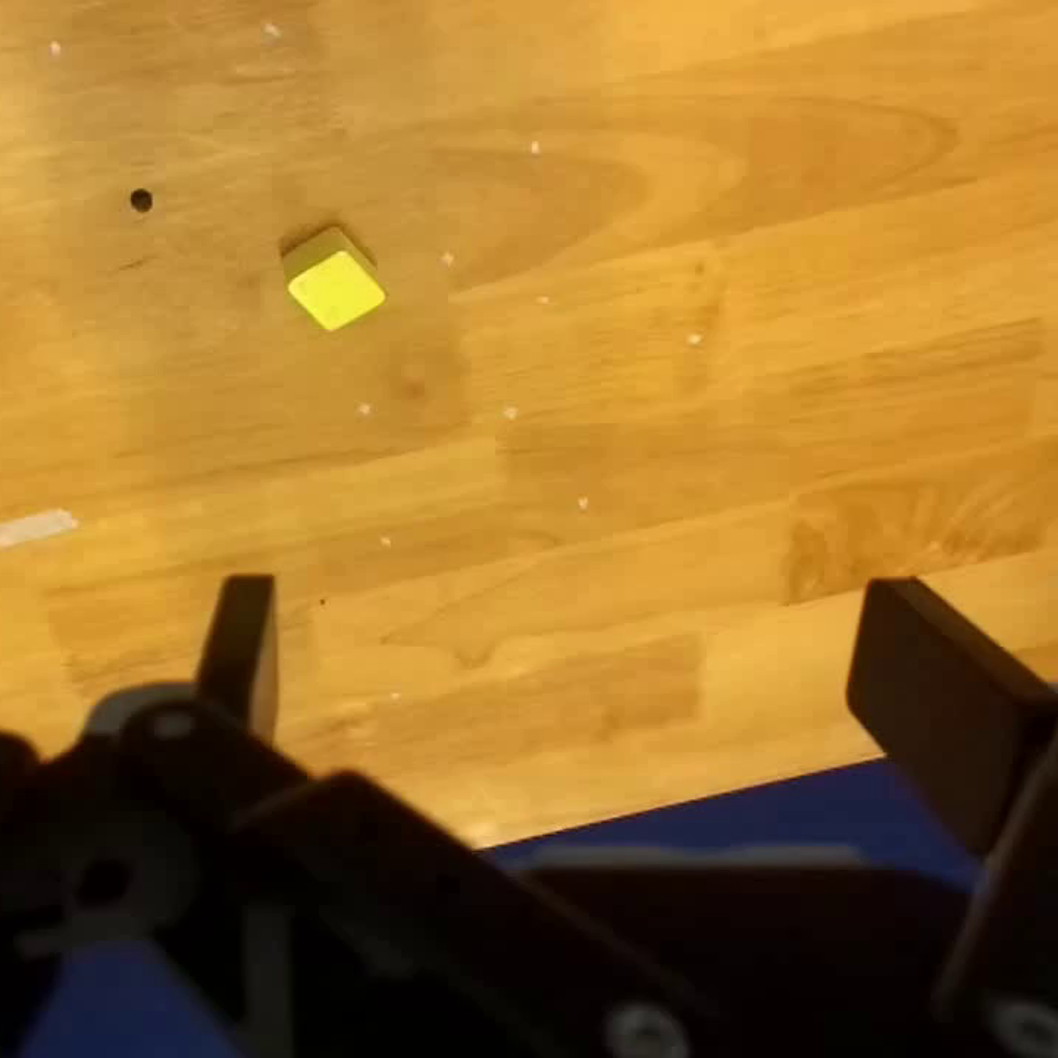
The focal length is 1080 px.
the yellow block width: 1.3 inches.
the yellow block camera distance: 17.6 inches.
